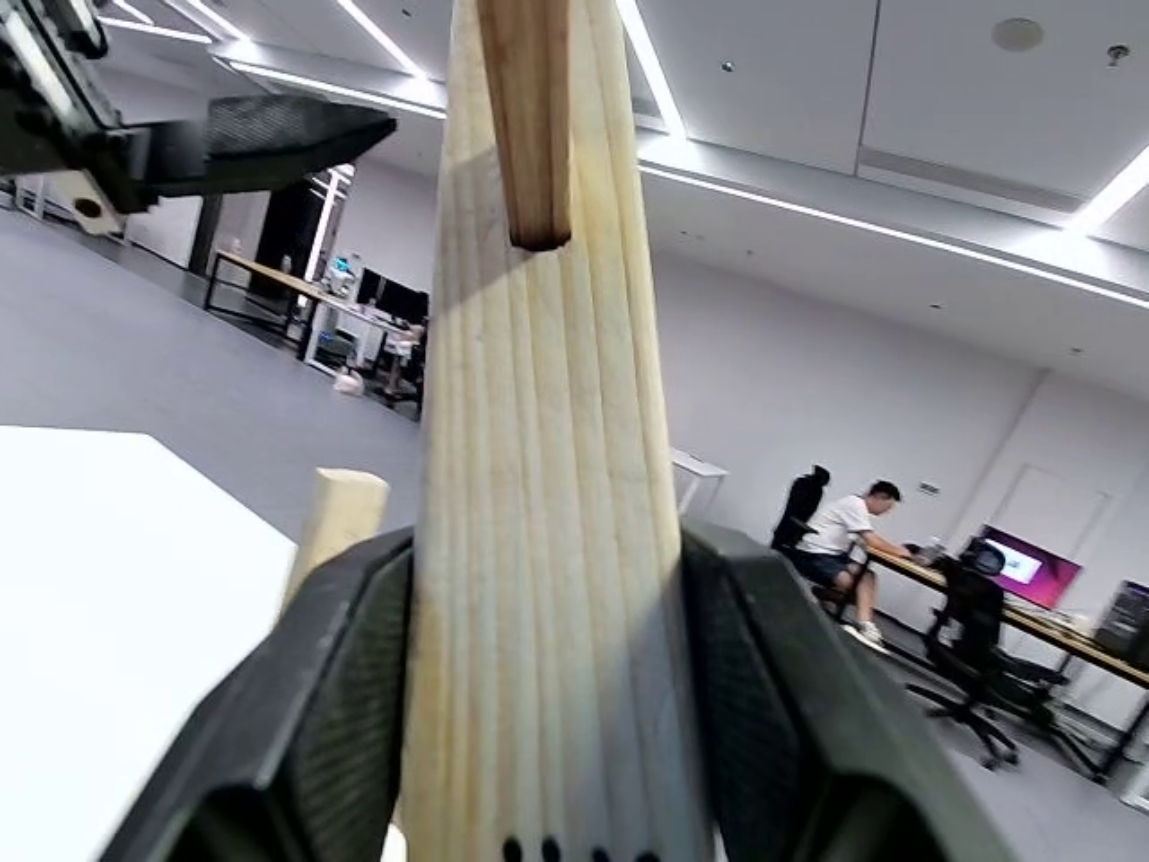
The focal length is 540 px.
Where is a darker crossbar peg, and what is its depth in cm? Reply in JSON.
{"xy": [528, 128], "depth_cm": 7.7}
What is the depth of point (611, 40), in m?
0.108
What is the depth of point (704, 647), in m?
0.072
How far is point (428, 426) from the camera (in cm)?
8.9
